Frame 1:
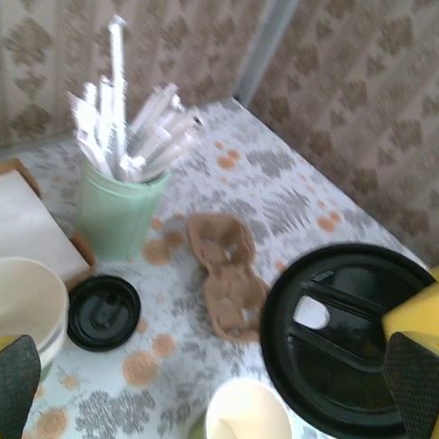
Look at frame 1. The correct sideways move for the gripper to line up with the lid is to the left.
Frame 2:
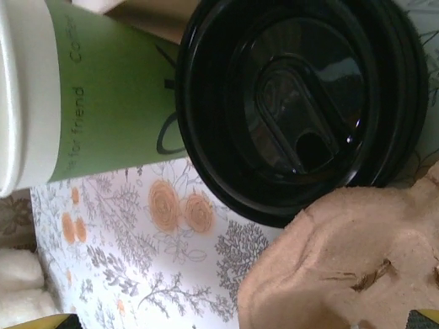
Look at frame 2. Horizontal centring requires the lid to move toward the left.
